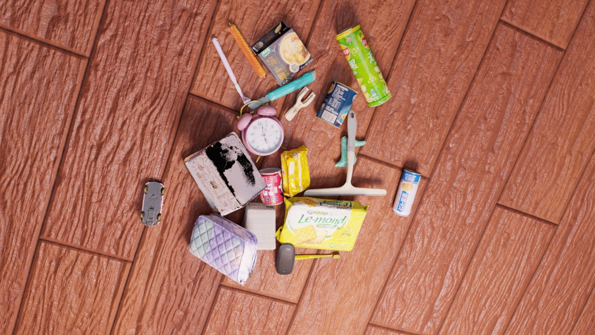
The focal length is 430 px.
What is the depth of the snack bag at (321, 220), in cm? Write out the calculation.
Opposite edges: (283, 220), (360, 227)
True span ≈ 21.9 cm
Span in the image = √((360 - 283)² + (227 - 220)²) = 77 px
Depth = focal length · true span / span in the image = 430 · 21.9 / 77 = 122.3 cm
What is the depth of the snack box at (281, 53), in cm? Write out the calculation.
Opposite edges: (267, 33), (297, 72)
True span ≈ 13.1 cm
Span in the image = √((297 - 267)² + (72 - 33)²) = 49 px
Depth = focal length · true span / span in the image = 430 · 13.1 / 49 = 115.0 cm
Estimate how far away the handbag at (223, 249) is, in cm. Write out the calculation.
Opposite edges: (194, 225), (255, 264)
True span ≈ 19.3 cm
Span in the image = √((255 - 194)² + (264 - 225)²) = 72 px
Depth = focal length · true span / span in the image = 430 · 19.3 / 72 = 115.3 cm
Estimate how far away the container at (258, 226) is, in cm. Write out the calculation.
Opposite edges: (260, 202), (260, 250)
True span ≈ 13.3 cm
Span in the image = 250 - 202 = 48 px
Depth = focal length · true span / span in the image = 430 · 13.3 / 48 = 119.1 cm
